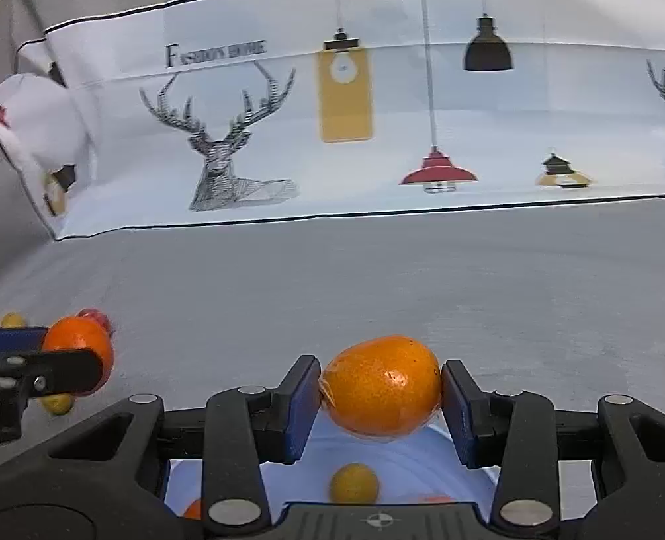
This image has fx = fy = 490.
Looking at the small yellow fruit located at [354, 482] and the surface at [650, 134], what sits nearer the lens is the small yellow fruit located at [354, 482].
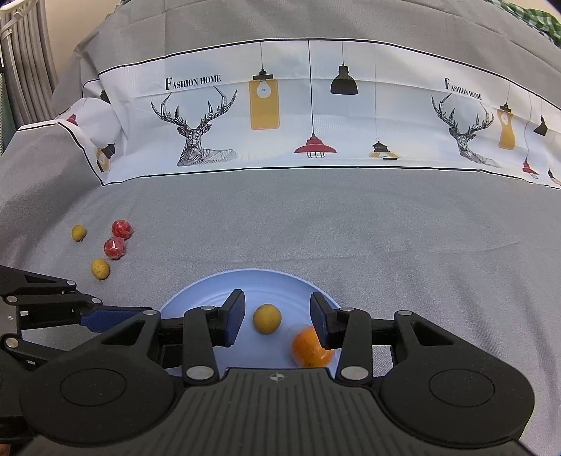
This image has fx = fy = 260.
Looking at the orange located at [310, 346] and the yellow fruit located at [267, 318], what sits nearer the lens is the orange.
